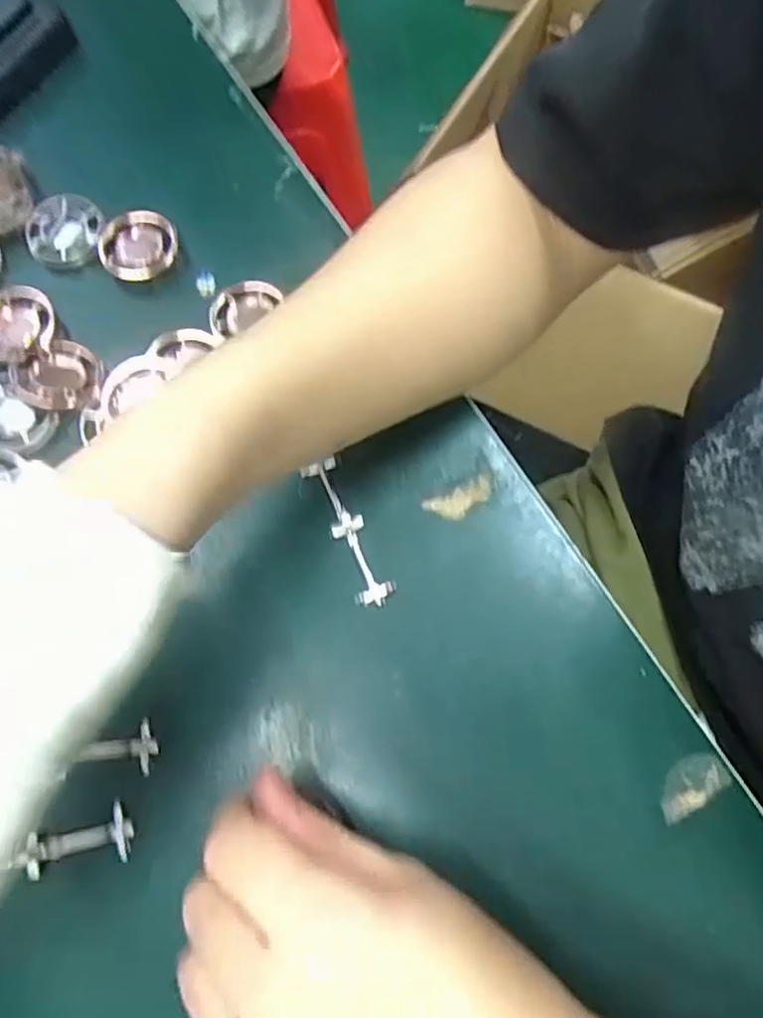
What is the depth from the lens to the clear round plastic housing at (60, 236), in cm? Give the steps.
Edges: (24, 227), (103, 227)
Physical size across the line of sight: about 4.1 cm
Size in the image = 103 - 24 = 79 px
Focal length: about 670 px
Distance from the camera = focal length * physical size / size in the image = 670 * 4.1 / 79 = 34.8 cm
